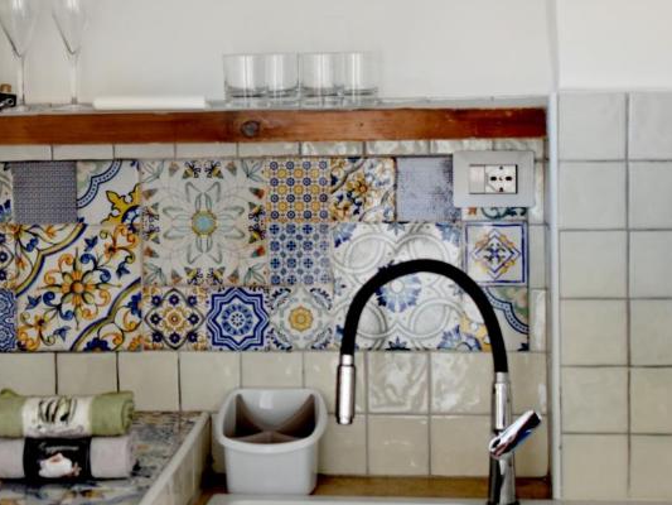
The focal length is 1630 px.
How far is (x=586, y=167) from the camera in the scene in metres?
2.80

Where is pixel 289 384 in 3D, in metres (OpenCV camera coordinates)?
(-0.09, 0.25, 3.07)

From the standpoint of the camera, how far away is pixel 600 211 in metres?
2.81

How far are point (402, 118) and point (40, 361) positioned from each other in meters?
0.87

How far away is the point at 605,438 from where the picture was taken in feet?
9.37

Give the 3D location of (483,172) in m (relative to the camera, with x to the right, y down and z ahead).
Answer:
(0.27, -0.15, 2.97)

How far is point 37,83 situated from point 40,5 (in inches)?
6.9

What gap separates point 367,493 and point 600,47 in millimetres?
892

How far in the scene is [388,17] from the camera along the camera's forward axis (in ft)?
9.77

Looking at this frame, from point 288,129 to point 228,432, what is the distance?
0.61m

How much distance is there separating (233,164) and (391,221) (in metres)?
0.31

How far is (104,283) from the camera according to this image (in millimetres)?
3066

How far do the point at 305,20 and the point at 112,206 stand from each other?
0.50 meters

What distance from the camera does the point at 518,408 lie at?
119 inches

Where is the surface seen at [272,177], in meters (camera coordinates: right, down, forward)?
(-0.12, -0.14, 3.02)

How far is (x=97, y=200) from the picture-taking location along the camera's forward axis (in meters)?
3.05

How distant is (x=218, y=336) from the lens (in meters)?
3.07

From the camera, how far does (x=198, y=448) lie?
297 centimetres
